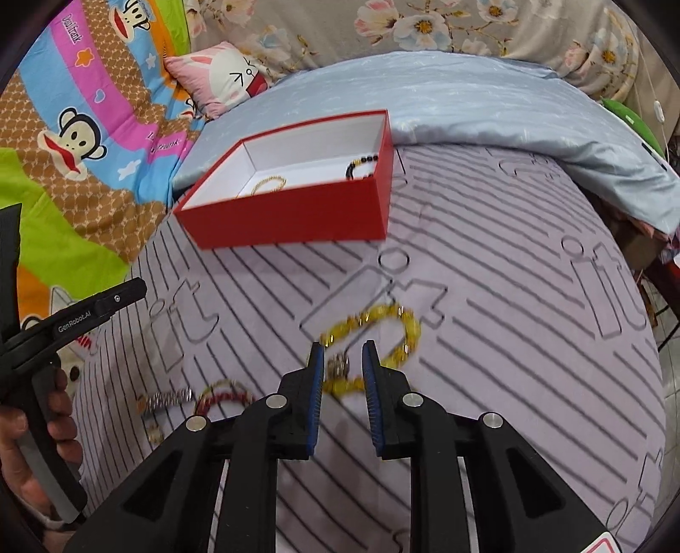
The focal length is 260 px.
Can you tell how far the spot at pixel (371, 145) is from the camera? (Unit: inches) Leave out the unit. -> 12.9
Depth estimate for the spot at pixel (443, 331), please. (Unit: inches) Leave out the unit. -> 6.7
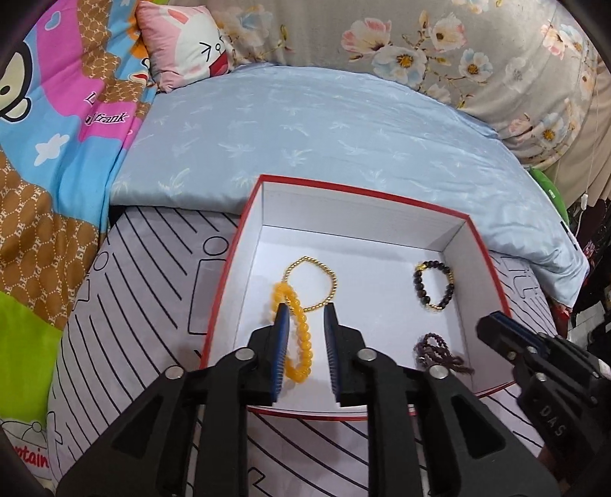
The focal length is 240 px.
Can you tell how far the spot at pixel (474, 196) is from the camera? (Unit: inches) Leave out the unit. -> 12.4
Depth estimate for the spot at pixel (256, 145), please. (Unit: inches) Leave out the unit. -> 11.5
